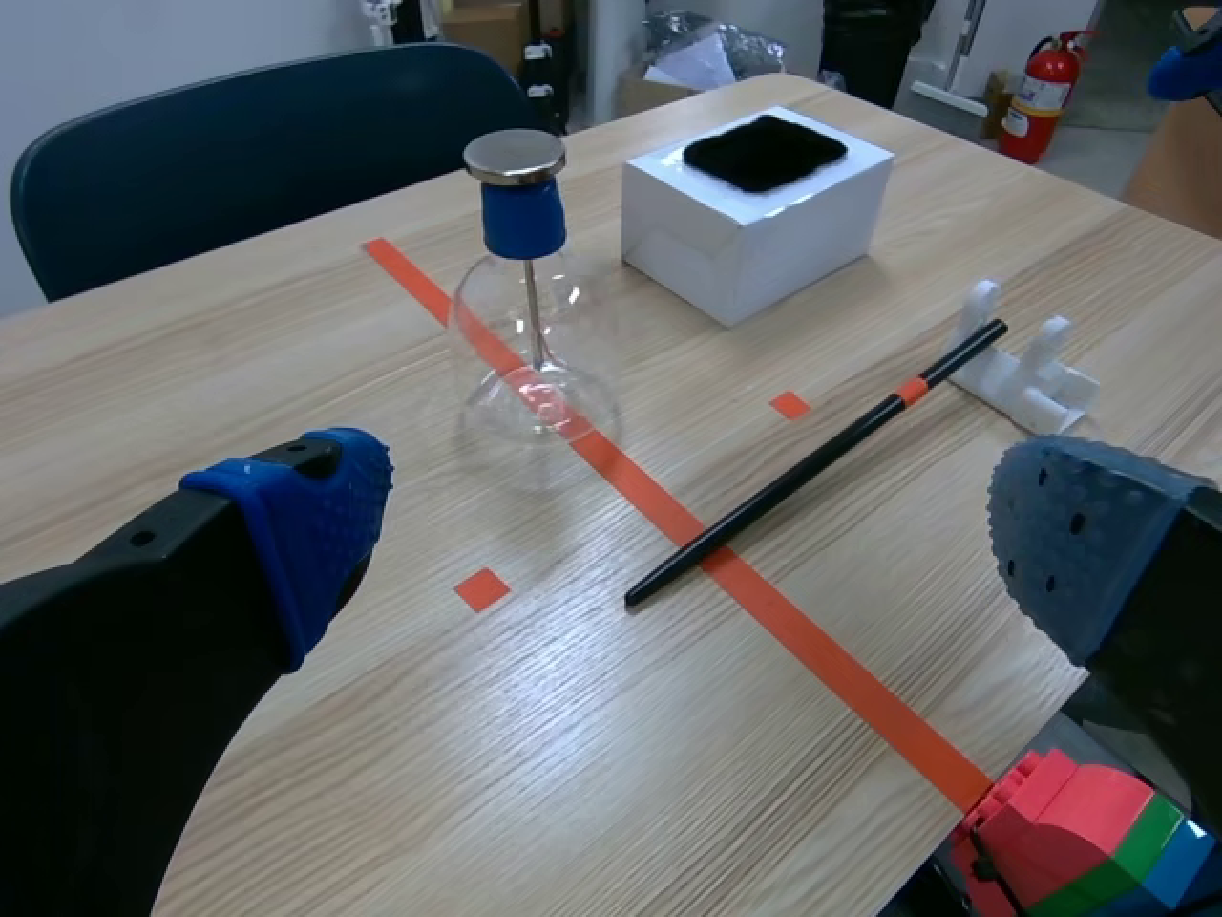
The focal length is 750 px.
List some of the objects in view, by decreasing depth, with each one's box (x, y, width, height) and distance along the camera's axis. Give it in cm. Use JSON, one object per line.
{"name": "cardboard box", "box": [617, 65, 82, 53], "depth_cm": 216.1}
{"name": "red fire extinguisher", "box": [999, 31, 93, 133], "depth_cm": 215.1}
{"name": "clear plastic bag", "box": [645, 10, 142, 70], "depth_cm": 209.0}
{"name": "dark blue chair", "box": [11, 44, 526, 256], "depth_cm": 54.9}
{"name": "black fabric pad", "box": [684, 115, 164, 78], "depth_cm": 50.2}
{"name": "white box", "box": [621, 107, 273, 220], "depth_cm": 46.9}
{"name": "white plastic holder", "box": [947, 281, 153, 153], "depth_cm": 42.8}
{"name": "clear glass jar", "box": [449, 248, 170, 197], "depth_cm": 37.9}

